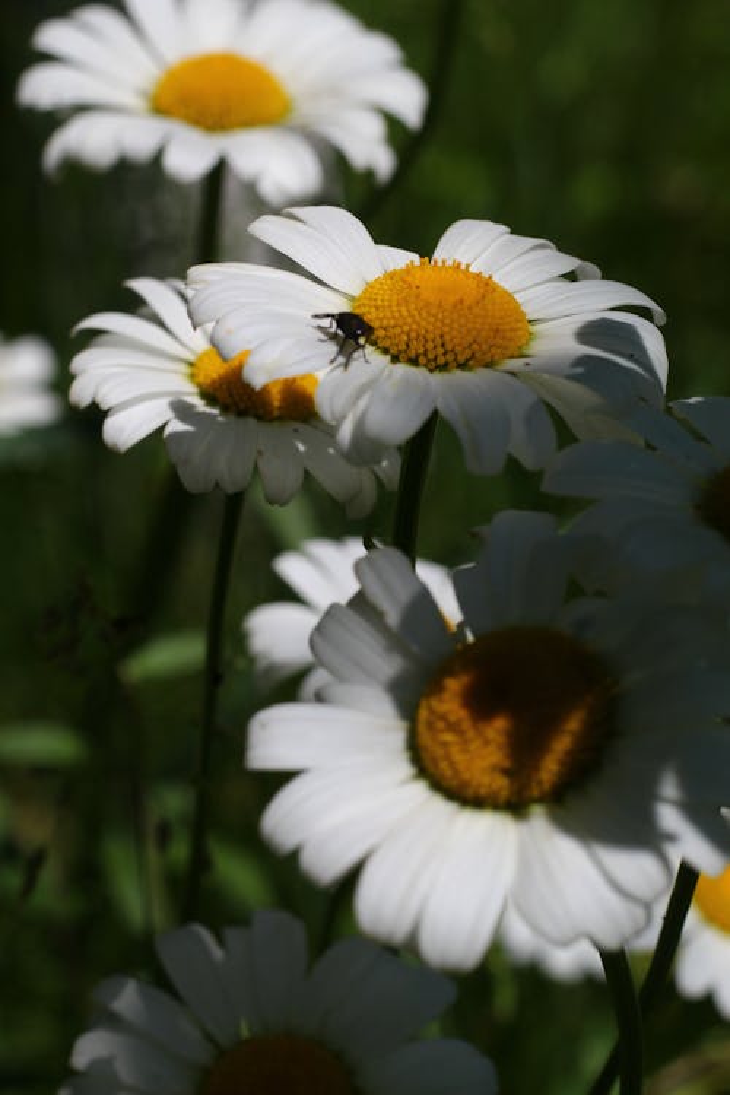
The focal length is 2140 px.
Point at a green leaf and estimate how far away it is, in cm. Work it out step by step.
Location: (165, 657)
Endpoints: (121, 672), (205, 644)
Span in the image = sqrt((205 - 121)^2 + (672 - 644)^2) = 89 px
Real span ≈ 1.2 cm
Depth = focal length * real span / span in the image = 2140 * 1.2 / 89 = 28.9 cm
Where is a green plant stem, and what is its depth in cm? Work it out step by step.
Location: (209, 702)
Endpoints: (189, 919), (229, 495)
Span in the image = sqrt((229 - 189)^2 + (919 - 495)^2) = 426 px
Real span ≈ 4.7 cm
Depth = focal length * real span / span in the image = 2140 * 4.7 / 426 = 23.6 cm
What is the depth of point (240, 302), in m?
0.20
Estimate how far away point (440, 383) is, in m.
0.20
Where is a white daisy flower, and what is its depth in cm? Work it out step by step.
Location: (438, 333)
Endpoints: (193, 289), (666, 373)
Span in the image = sqrt((666 - 193)^2 + (373 - 289)^2) = 480 px
Real span ≈ 4.7 cm
Depth = focal length * real span / span in the image = 2140 * 4.7 / 480 = 21.0 cm
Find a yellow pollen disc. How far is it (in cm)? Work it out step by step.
Location: (514, 719)
Endpoints: (418, 765), (609, 672)
Span in the image = sqrt((609 - 418)^2 + (765 - 672)^2) = 212 px
Real span ≈ 1.9 cm
Depth = focal length * real span / span in the image = 2140 * 1.9 / 212 = 19.2 cm
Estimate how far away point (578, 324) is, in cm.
21.4
